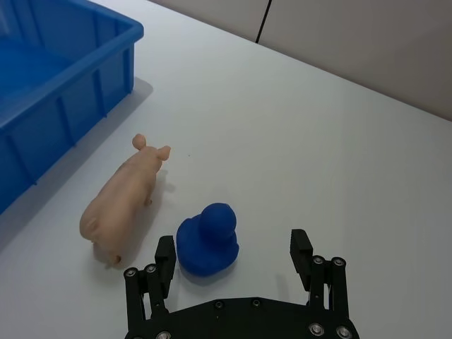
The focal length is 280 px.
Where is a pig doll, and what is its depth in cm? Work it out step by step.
Pixel: (123, 198)
Edge pixels: (103, 186), (144, 207)
Apparent span = sqrt((144 - 103)^2 + (207 - 186)^2) = 46 px
True span: about 3.0 cm
Distance = focal length * true span / apparent span = 280 * 3.0 / 46 = 18.3 cm
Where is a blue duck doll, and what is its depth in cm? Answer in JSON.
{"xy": [207, 238], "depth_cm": 18.5}
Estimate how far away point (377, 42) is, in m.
0.42
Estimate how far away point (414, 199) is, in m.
0.31
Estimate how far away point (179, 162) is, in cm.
26.8
